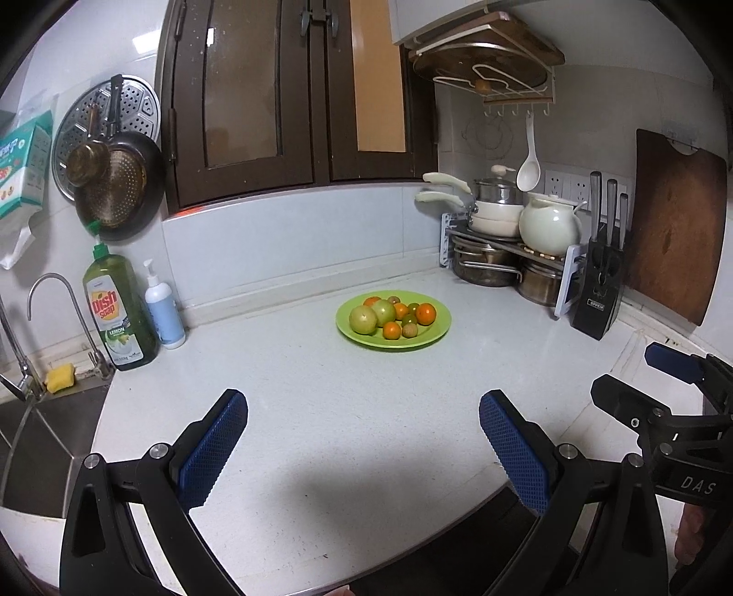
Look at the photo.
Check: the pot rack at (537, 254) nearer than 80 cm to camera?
Yep
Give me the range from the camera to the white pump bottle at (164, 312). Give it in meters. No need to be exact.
0.44
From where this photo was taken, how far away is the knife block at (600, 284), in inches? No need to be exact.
16
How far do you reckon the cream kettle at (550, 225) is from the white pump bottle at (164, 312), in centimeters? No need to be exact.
80
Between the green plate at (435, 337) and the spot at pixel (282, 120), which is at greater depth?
spot at pixel (282, 120)
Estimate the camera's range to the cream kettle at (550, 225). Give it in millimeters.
475
